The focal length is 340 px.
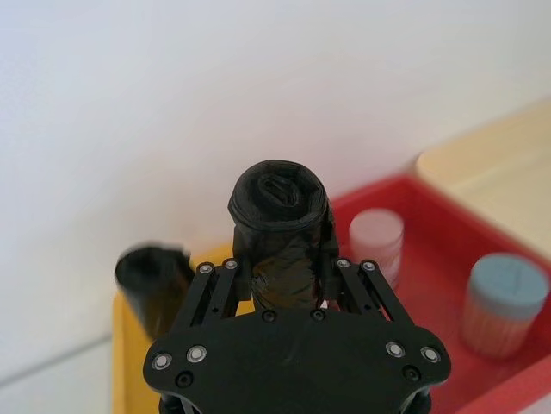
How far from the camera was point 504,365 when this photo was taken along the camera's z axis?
29.2cm

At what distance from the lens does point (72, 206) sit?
0.928ft

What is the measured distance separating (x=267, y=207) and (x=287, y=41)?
0.700 ft

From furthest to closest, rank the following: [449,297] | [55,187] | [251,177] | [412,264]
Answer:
[412,264]
[449,297]
[55,187]
[251,177]

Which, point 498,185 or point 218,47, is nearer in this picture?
point 218,47

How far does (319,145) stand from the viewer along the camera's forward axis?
0.376m

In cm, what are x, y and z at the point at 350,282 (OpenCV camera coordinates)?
(3.3, 3.2, 14.8)

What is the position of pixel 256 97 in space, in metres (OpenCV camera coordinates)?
(-0.017, -0.103, 0.316)

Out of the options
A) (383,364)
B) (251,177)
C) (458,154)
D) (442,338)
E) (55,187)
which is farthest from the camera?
(458,154)

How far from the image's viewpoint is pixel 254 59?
299 mm

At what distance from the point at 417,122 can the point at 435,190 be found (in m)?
0.096

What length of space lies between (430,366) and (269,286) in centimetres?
8.8

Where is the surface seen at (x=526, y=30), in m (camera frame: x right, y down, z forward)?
(0.310, -0.218, 0.414)

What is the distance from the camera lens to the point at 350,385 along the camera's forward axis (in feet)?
0.299

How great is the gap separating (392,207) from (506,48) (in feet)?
0.793

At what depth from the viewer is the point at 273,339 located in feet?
0.346

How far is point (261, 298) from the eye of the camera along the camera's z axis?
179mm

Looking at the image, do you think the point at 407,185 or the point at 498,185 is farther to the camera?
the point at 498,185

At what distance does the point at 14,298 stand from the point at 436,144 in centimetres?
50.4

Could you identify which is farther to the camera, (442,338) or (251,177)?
(442,338)

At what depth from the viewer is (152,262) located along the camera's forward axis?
0.778 ft

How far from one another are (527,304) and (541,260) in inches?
2.40

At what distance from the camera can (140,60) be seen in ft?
0.849
